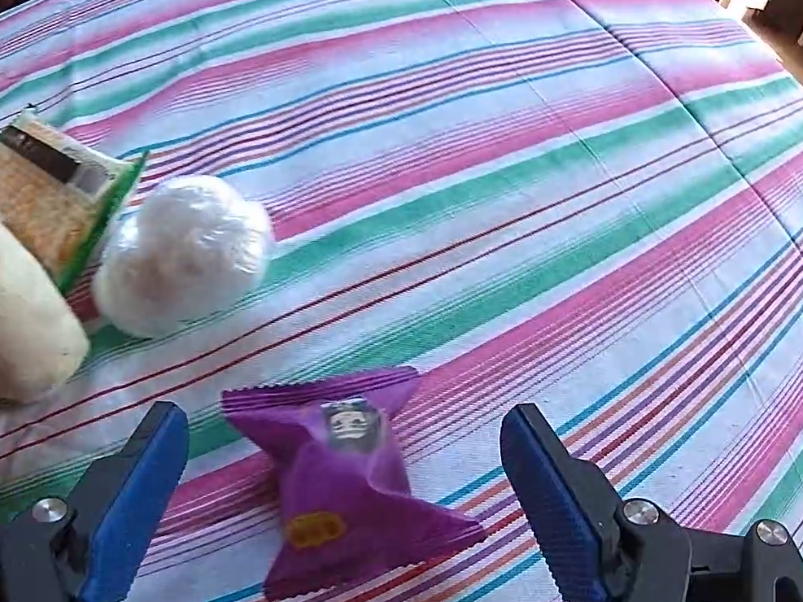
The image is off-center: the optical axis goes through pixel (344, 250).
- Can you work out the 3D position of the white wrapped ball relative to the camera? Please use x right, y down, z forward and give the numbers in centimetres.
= (-4.8, -0.5, 14.5)
